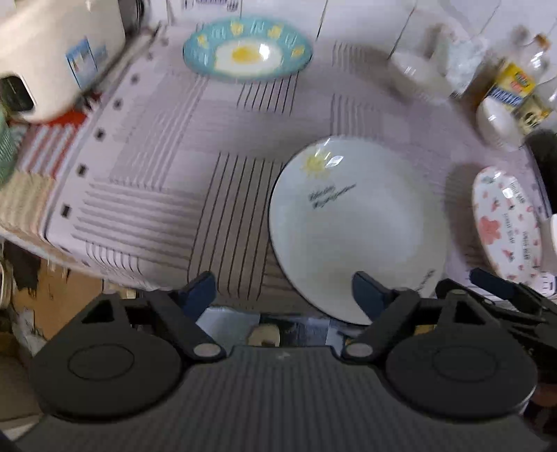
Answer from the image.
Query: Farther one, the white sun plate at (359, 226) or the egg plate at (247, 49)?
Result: My answer is the egg plate.
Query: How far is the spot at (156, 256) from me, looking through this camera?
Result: Close to 23.8 centimetres.
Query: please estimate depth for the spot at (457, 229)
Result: About 29.0 centimetres from the camera.
